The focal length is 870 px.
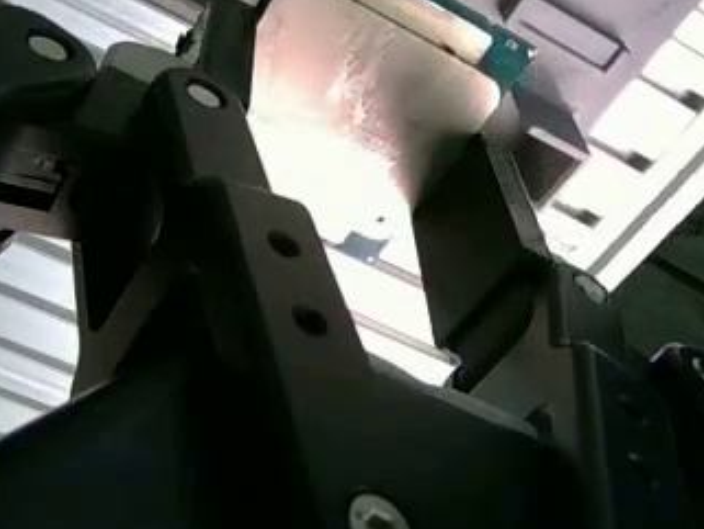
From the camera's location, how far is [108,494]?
0.067 metres

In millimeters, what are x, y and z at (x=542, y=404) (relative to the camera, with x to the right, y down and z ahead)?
(22, 16, 105)

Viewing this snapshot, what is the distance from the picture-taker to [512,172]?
0.150 m

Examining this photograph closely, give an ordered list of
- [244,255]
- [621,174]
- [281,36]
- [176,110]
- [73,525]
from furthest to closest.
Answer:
[621,174] → [281,36] → [176,110] → [244,255] → [73,525]

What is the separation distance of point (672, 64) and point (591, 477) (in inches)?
14.33

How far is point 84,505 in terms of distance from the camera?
6.6 centimetres

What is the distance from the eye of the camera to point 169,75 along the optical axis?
111 millimetres

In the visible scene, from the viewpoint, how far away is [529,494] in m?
0.089

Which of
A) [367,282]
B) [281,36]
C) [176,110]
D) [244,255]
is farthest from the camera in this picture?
[367,282]

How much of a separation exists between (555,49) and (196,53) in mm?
284

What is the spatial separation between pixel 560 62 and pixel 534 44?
2.2 centimetres

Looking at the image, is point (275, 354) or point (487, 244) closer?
point (275, 354)

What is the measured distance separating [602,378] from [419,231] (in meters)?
0.060

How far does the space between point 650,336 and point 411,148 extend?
5.345ft

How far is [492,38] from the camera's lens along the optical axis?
0.475 feet

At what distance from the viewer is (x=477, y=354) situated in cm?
13.4

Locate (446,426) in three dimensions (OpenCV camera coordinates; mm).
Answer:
(9, 16, 89)

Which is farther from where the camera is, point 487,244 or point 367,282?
point 367,282

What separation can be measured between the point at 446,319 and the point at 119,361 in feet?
0.194

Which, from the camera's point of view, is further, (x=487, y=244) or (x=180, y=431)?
(x=487, y=244)

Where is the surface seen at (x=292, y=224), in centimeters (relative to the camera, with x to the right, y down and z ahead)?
(-0.6, -0.4, 9.3)

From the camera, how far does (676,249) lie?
4.710ft

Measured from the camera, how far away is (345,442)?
0.073m
